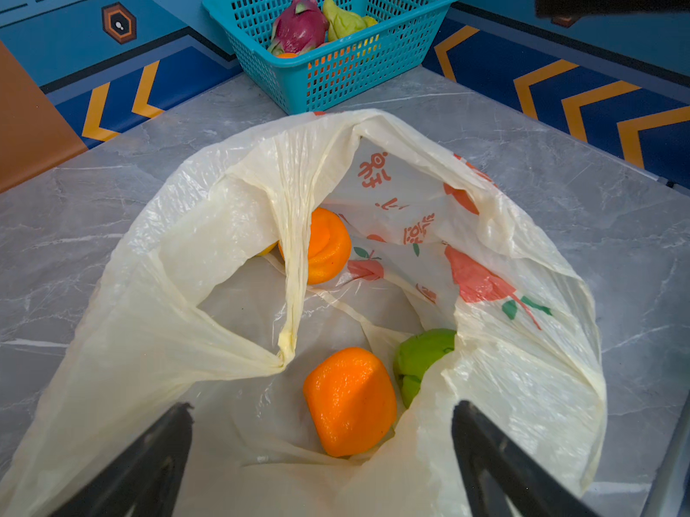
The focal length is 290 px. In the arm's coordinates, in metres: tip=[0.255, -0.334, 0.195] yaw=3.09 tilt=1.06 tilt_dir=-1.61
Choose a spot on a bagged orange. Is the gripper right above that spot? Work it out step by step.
Bagged orange: pixel (350, 400)
Spot straight below the gripper: (324, 445)
Offset right in the picture ≈ 0.020 m
Offset up in the picture ≈ 0.027 m
Picture right, in the arm's axes = (cos(yaw), sin(yaw)) = (cos(3.09), sin(3.09)) = (-0.999, 0.052)
Picture up, in the arm's axes = (-sin(yaw), cos(yaw)) = (-0.052, -0.999)
Move = offset right × picture right + offset up × picture up = 0.020 × (-0.999, 0.052) + 0.027 × (-0.052, -0.999) = (-0.021, -0.026) m
New position = tip + move = (0.255, -0.334) + (-0.021, -0.026) = (0.234, -0.360) m
Distance to move = √((-0.021)² + (-0.026)²) = 0.033 m
Lined up (within 0.02 m)? 0.033 ≥ 0.02, so no
